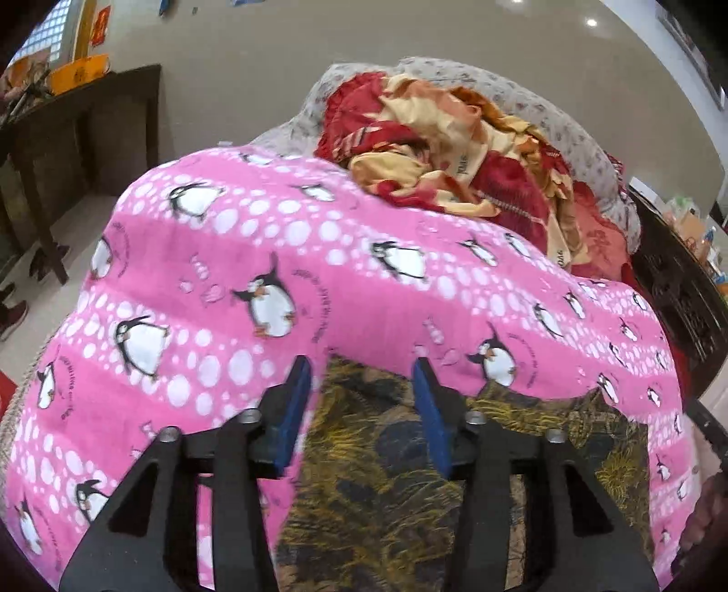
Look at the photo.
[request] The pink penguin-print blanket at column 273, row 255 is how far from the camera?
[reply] 0.198m
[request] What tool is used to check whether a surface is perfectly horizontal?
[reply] A spirit level
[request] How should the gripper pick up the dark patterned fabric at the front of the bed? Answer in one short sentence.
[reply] Pinch a loose edge or fold gently and lift it slowly without catching the sheet underneath.
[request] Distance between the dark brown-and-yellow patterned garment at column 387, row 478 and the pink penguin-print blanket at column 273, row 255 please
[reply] 0.175m
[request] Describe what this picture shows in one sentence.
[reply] A gripper reaches over a bed covered in a pink penguin-print sheet, with dark patterned fabric in front and a crumpled red and yellow cloth at the back.
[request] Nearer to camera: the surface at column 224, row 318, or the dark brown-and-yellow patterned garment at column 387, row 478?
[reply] The dark brown-and-yellow patterned garment at column 387, row 478
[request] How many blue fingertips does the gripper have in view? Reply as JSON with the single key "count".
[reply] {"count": 2}
